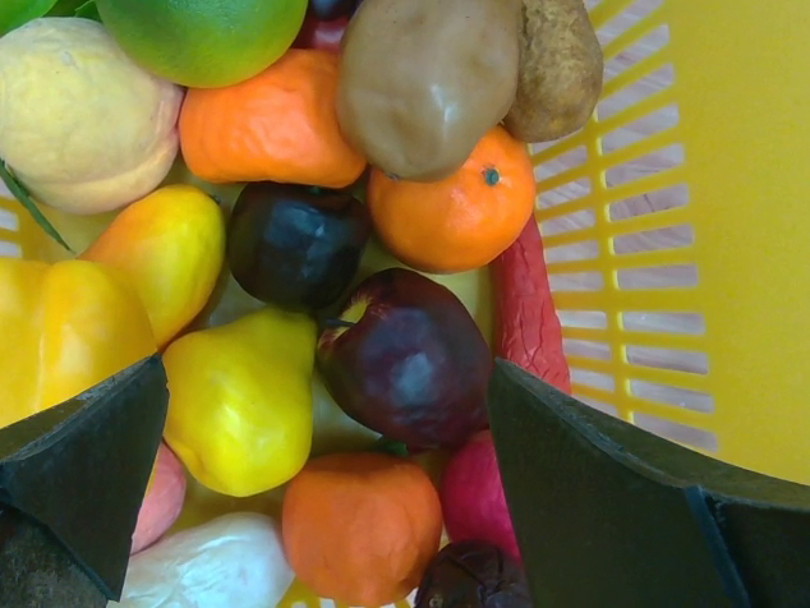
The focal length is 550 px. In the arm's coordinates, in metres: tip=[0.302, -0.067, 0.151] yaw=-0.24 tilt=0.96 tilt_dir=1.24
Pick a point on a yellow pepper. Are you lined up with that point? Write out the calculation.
Yellow pepper: pixel (37, 327)
Spot straight below the gripper: (299, 360)
Gap right in the picture ≈ -0.081 m
Gap up in the picture ≈ 0.010 m
Picture right, in the arm's axes = (cos(yaw), sin(yaw)) = (cos(-0.24), sin(-0.24)) = (0.971, -0.238)
Picture up, in the arm's axes = (-sin(yaw), cos(yaw)) = (0.238, 0.971)
Move = gap right × picture right + gap up × picture up = -0.081 × (0.971, -0.238) + 0.010 × (0.238, 0.971) = (-0.076, 0.029) m
Target = tip + move = (0.302, -0.067) + (-0.076, 0.029) = (0.226, -0.038) m
Length of the move = √((-0.076)² + 0.029²) = 0.081 m
Lined up (within 0.02 m)? 0.081 ≥ 0.02, so no
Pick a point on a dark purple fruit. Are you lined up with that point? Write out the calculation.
Dark purple fruit: pixel (403, 345)
Spot straight below the gripper: (299, 360)
Gap right in the picture ≈ 0.040 m
Gap up in the picture ≈ 0.007 m
Picture right, in the arm's axes = (cos(yaw), sin(yaw)) = (cos(-0.24), sin(-0.24)) = (0.971, -0.238)
Picture up, in the arm's axes = (-sin(yaw), cos(yaw)) = (0.238, 0.971)
Move = gap right × picture right + gap up × picture up = 0.040 × (0.971, -0.238) + 0.007 × (0.238, 0.971) = (0.041, -0.003) m
Target = tip + move = (0.302, -0.067) + (0.041, -0.003) = (0.343, -0.070) m
Length of the move = √(0.041² + (-0.003)²) = 0.041 m
Lined up (within 0.02 m)? 0.041 ≥ 0.02, so no
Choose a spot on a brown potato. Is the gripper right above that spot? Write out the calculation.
Brown potato: pixel (428, 46)
Spot straight below the gripper: (299, 360)
Gap right in the picture ≈ 0.032 m
Gap up in the picture ≈ 0.100 m
Picture right, in the arm's axes = (cos(yaw), sin(yaw)) = (cos(-0.24), sin(-0.24)) = (0.971, -0.238)
Picture up, in the arm's axes = (-sin(yaw), cos(yaw)) = (0.238, 0.971)
Move = gap right × picture right + gap up × picture up = 0.032 × (0.971, -0.238) + 0.100 × (0.238, 0.971) = (0.055, 0.089) m
Target = tip + move = (0.302, -0.067) + (0.055, 0.089) = (0.357, 0.022) m
Length of the move = √(0.055² + 0.089²) = 0.105 m
Lined up (within 0.02 m)? 0.105 ≥ 0.02, so no
